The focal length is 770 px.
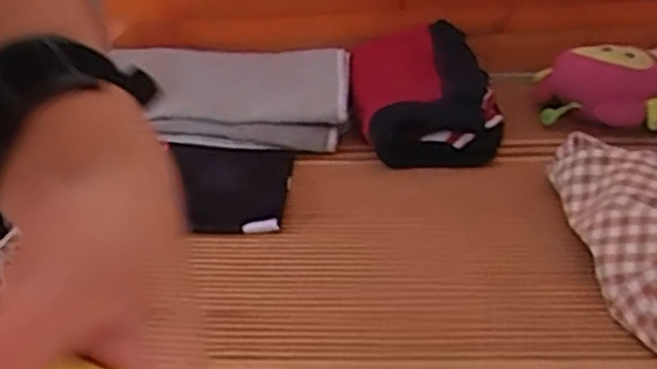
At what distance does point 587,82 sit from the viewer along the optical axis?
96.5 cm

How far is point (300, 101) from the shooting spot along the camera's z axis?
1.015m

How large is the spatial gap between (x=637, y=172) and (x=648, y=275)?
5.47 inches

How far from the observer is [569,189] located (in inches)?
29.95

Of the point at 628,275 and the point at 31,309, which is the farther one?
the point at 628,275

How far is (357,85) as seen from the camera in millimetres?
1027

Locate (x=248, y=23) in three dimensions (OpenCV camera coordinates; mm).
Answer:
(-119, -241, 1137)

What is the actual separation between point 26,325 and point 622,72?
84.0 centimetres

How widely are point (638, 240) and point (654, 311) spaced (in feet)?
0.237

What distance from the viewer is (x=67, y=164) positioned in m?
0.229

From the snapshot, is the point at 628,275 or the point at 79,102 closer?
the point at 79,102

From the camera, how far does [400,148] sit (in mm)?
906

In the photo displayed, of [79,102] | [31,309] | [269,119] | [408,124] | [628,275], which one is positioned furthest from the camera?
[269,119]

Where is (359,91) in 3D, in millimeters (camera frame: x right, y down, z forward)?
(40, -123, 1013)

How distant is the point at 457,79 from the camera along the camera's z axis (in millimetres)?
959

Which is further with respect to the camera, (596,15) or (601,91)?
(596,15)

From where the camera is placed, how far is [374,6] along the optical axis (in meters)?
1.105

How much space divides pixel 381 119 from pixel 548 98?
244mm

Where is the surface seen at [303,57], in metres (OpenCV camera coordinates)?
(-0.036, -0.182, 1.100)

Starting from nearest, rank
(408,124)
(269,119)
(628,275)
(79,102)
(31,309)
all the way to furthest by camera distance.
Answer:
(31,309), (79,102), (628,275), (408,124), (269,119)

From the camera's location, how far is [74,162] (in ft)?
0.752

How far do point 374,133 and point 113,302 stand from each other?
30.04 inches

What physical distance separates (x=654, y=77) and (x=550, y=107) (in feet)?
0.487
